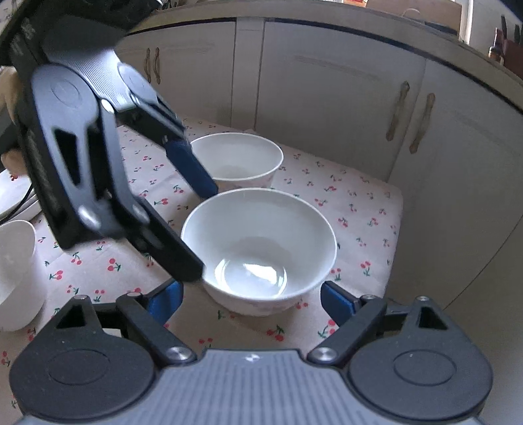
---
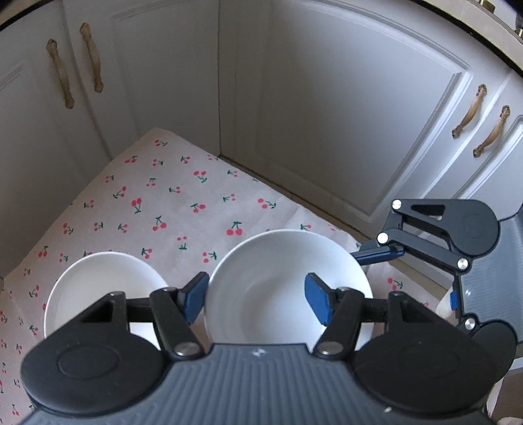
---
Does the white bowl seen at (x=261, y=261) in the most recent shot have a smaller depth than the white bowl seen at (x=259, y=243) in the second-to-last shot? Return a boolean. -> true
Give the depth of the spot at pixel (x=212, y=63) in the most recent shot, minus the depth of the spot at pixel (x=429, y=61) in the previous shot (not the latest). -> 22.1 cm
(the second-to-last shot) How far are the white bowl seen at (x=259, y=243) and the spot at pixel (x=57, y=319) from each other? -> approximately 15.2 cm
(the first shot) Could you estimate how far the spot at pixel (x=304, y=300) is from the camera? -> approximately 17.8 cm
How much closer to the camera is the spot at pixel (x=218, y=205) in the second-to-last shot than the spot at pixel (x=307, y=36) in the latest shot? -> 21.9 cm
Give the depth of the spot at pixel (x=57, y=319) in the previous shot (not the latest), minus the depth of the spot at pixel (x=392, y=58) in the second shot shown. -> -27.9 cm
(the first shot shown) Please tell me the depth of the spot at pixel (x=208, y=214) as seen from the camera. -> approximately 17.6 cm
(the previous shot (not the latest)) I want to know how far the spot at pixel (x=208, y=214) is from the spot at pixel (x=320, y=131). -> approximately 48.0 cm
